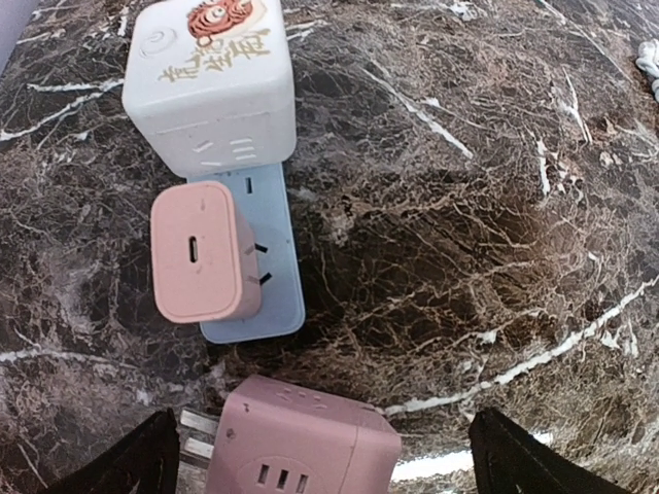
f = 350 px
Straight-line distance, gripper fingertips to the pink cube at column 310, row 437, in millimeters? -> About 9 millimeters.
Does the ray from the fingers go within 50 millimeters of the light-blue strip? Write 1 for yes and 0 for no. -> 1
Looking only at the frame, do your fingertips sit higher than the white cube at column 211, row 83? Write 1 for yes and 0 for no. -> 0.
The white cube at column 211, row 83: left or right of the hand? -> Left.
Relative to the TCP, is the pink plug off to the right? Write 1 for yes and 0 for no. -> 0
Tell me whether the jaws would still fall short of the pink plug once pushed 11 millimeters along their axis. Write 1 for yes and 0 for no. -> 1
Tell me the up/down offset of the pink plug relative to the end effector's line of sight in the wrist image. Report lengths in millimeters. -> Up by 45 millimeters.
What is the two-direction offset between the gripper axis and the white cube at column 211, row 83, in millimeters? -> Left by 36 millimeters, up by 93 millimeters.
